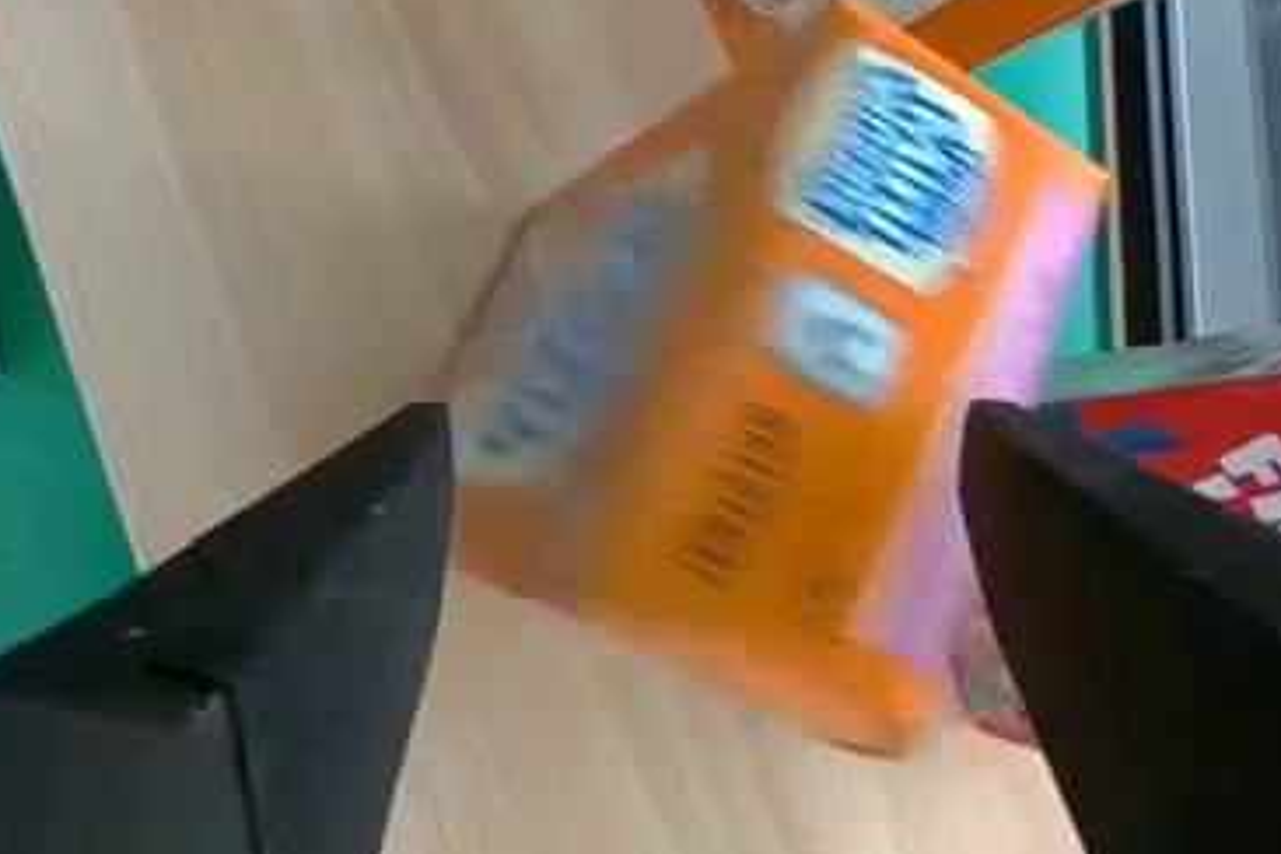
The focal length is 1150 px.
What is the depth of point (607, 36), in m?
0.25
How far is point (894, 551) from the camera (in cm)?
12.2
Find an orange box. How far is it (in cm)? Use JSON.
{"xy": [785, 281], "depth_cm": 12.4}
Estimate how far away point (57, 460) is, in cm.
33.0
